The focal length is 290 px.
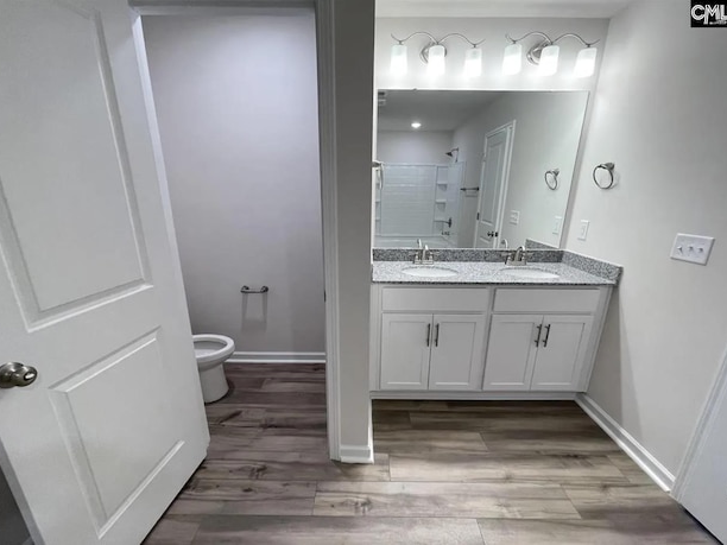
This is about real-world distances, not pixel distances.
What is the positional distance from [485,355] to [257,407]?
1518 millimetres

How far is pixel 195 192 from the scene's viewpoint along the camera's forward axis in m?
2.08

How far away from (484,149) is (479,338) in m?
1.32

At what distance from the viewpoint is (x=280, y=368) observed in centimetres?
237

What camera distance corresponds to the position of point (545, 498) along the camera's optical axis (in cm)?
137

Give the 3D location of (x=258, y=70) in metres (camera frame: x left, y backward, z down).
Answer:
(0.68, -1.89, -1.30)

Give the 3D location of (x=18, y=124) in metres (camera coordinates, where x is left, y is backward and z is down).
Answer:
(0.88, -0.74, -0.38)

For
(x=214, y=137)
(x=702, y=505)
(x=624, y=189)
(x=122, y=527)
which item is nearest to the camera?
(x=122, y=527)

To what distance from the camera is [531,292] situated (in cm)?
174

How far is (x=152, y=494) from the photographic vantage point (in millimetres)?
1185

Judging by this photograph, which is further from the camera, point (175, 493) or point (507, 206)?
point (507, 206)

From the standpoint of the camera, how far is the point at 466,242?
7.21 feet

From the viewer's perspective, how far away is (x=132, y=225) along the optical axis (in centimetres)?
107

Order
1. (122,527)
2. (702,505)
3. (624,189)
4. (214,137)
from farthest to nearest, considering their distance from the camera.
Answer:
1. (214,137)
2. (624,189)
3. (702,505)
4. (122,527)

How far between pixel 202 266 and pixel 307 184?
1022 millimetres

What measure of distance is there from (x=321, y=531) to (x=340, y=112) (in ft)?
5.49

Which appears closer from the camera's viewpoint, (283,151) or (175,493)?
(175,493)

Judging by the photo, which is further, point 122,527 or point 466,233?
point 466,233

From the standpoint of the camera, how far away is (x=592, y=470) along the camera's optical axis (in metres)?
1.51

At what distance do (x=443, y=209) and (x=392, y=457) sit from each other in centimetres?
162

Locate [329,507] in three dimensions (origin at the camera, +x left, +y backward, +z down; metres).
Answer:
(0.15, -1.31, 1.05)

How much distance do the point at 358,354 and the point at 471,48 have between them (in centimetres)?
196

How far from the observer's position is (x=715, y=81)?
1232 millimetres
